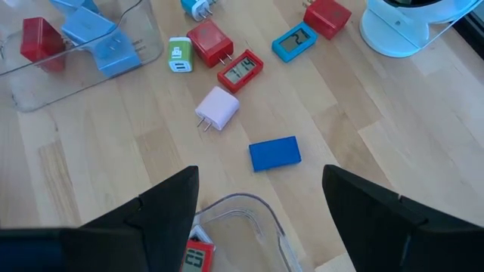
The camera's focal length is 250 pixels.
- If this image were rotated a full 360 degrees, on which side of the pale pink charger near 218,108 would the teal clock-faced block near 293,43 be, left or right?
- right
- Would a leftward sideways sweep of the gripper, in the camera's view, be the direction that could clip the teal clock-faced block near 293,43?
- no
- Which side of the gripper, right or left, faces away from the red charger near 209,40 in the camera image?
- right
